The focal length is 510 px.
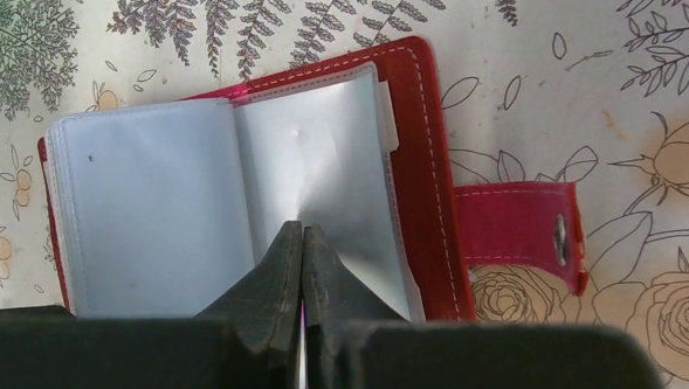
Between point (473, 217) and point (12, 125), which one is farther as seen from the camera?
point (12, 125)

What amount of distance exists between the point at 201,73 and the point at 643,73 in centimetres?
12.6

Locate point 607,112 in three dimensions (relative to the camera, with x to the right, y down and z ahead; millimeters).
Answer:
(62, -20, 124)

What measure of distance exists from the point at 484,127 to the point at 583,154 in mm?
24

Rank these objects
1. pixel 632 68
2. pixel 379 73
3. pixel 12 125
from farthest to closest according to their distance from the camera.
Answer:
1. pixel 12 125
2. pixel 379 73
3. pixel 632 68

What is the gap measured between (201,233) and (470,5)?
99mm

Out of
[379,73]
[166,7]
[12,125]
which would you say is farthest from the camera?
[12,125]

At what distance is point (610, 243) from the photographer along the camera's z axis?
12.7 cm

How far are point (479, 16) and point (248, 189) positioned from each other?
3.28 inches

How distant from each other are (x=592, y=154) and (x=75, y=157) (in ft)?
0.461

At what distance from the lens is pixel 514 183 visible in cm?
13.3

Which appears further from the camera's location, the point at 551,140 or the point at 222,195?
the point at 222,195

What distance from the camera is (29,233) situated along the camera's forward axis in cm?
20.9

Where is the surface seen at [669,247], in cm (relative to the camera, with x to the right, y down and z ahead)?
(7.5, 1.2, 12.3)

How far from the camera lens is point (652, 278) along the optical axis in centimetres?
12.5

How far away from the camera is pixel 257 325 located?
76 millimetres

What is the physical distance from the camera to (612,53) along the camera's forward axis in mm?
122

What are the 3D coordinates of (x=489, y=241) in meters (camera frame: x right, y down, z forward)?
(0.038, 0.012, 0.137)

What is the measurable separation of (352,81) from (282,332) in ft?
0.284

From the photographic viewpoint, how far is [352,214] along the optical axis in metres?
0.146

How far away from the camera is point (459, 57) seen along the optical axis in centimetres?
13.5

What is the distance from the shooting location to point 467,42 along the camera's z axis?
133mm
